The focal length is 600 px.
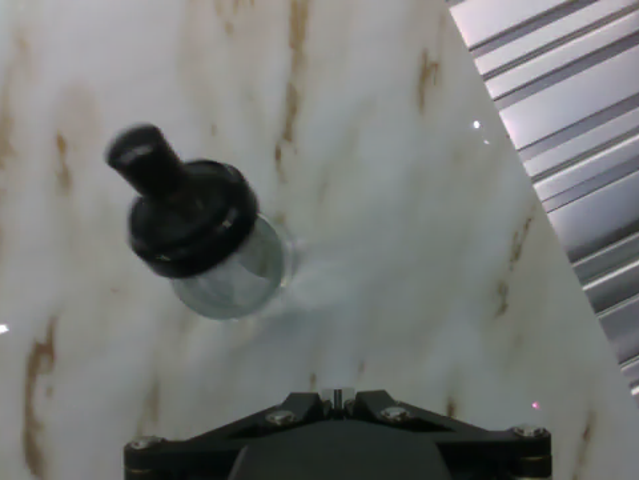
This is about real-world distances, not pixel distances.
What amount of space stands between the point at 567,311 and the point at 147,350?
28.5cm

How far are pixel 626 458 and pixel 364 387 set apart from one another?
192 mm

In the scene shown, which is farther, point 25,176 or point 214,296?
point 25,176

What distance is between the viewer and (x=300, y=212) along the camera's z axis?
1.318 feet

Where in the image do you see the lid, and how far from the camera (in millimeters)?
[179, 207], 269 millimeters

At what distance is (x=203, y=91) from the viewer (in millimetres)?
398

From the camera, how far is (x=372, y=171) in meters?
0.403

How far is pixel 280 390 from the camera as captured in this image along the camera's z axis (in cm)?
40.2

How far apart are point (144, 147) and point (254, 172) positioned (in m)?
0.153

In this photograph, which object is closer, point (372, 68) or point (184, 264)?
point (184, 264)

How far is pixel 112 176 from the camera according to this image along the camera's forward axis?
15.62 inches

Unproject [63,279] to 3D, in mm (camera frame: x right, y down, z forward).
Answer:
(-164, 25, 396)

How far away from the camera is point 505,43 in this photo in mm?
409

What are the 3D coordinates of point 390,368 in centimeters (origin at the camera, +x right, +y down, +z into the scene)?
(4.8, 8.7, 40.5)

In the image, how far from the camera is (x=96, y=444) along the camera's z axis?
1.303 feet

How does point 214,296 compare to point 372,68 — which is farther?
point 372,68

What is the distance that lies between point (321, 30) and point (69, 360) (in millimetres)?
270

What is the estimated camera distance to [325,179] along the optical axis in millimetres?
402
